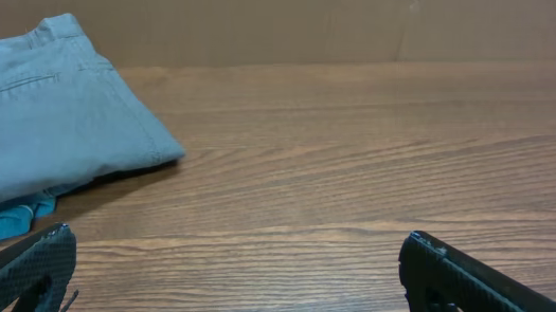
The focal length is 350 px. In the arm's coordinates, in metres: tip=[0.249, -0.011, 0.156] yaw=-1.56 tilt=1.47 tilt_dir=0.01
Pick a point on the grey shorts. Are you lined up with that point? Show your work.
Grey shorts: at (25, 121)
Spot straight below the gripper: below the image
Gap right in the image ≈ -0.192 m
Gap up in the image ≈ 0.199 m
Image right, in the arm's axes = (cos(yaw), sin(yaw)) = (cos(-1.56), sin(-1.56)) = (0.011, -1.000)
Image up, in the arm's axes = (-sin(yaw), cos(yaw)) = (1.000, 0.011)
Move = gap right · image right + gap up · image up = -0.192 · (0.011, -1.000) + 0.199 · (1.000, 0.011) = (0.197, 0.194) m
Target = tip + move = (0.249, -0.011) + (0.197, 0.194) = (0.446, 0.183) m
Distance to move = √(0.197² + 0.194²) = 0.276 m
Lined up (within 0.02 m)? 0.276 ≥ 0.02, so no
